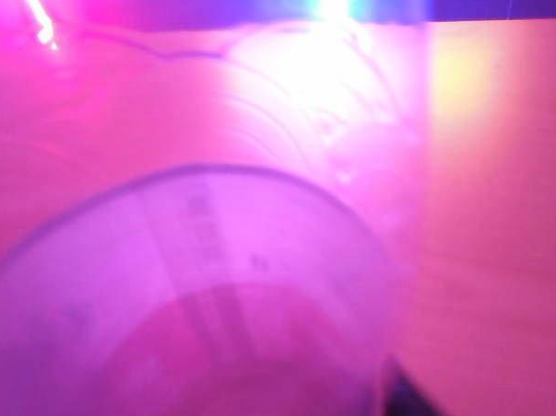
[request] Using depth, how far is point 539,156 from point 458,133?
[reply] Approx. 5.6 cm
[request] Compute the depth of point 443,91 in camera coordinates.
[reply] Approx. 35.9 cm
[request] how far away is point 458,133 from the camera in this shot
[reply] Approx. 30.9 cm
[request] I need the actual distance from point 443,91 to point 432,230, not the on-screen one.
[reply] Approx. 17.3 cm
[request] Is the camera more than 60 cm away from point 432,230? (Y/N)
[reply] N
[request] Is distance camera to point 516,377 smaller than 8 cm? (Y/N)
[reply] N
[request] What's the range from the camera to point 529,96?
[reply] Approx. 33.2 cm
